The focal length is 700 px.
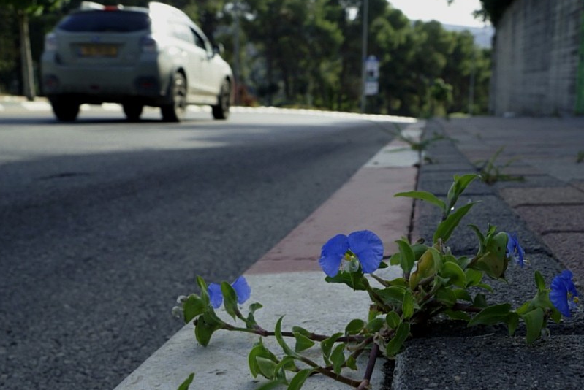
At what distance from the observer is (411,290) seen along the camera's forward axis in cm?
100

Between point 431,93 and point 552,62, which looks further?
point 431,93

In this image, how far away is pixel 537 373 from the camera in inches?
32.2

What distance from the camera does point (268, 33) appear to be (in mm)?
50832

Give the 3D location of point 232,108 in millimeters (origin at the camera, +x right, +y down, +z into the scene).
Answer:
(-1733, -2542, 20956)

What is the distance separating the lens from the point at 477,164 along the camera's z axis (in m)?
3.46

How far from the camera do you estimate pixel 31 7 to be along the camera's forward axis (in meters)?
18.9

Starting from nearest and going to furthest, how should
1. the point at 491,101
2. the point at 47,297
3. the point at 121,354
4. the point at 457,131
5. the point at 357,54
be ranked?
the point at 121,354 < the point at 47,297 < the point at 457,131 < the point at 491,101 < the point at 357,54

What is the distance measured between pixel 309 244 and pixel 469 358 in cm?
105

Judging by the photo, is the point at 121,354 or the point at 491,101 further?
the point at 491,101

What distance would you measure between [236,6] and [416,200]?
29.1m

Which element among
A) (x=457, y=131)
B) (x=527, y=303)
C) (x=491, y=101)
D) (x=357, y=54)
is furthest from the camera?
(x=357, y=54)

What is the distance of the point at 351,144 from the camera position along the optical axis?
7.39m

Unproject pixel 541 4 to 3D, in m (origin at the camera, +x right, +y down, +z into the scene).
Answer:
(6.59, -5.00, 18.53)

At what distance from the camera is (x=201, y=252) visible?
8.22ft

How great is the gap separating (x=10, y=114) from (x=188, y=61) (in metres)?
3.76

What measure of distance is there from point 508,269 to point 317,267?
1.49ft

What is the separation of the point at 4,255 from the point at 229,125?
25.3 feet

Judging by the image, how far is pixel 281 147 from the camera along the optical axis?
6.68m

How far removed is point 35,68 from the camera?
4172 cm

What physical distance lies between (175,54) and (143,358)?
28.9ft

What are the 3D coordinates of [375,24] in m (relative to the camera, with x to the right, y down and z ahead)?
(7.05, -14.34, 59.73)
